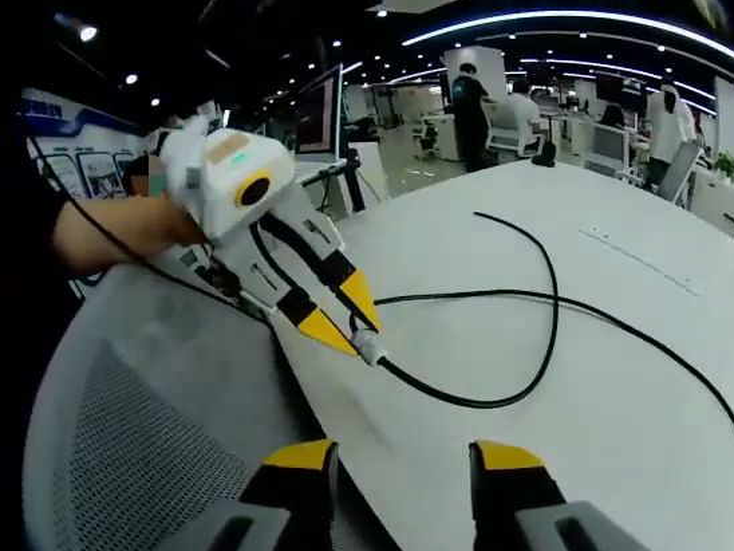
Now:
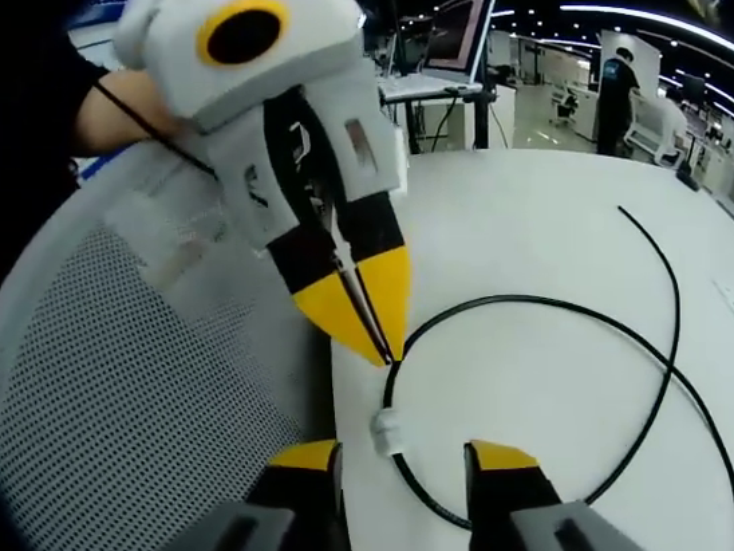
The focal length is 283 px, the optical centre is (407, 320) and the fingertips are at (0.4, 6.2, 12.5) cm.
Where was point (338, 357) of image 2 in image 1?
[310, 380]
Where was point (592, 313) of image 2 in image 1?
[481, 292]
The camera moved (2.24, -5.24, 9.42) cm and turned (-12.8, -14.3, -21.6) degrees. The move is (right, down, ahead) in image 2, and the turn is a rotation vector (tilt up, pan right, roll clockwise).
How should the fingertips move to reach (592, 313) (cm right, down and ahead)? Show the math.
Same point in image 1: (481, 292)
Lens distortion: significant, but it mostly cancels in the depth
Corrected for the turn = (481, 292) rotated by (12.8, 14.3, 21.6) degrees = (586, 269)
Parallax in y = 269 - 313 = -44 px
Pixels from centre = 269 - 320 = -51 px
Depth = (focal length * move down - pixels from centre * move ahead) / parallax = (283 * (-5.24) - (-51) * 9.42) / (-44) = (-1482.92 - (-480.42)) / (-44) = -1002.5 / (-44) = 22.8 cm
Right of the camera ~ 17.6 cm
Down from the camera ~ -0.7 cm
From the fingertips = (right, down, depth) - fingertips = (17.6, -0.7, 22.8) - (0.4, 6.2, 12.5) = (17.2, -6.9, 10.3) cm
Would closing now pinch that exact spot? no
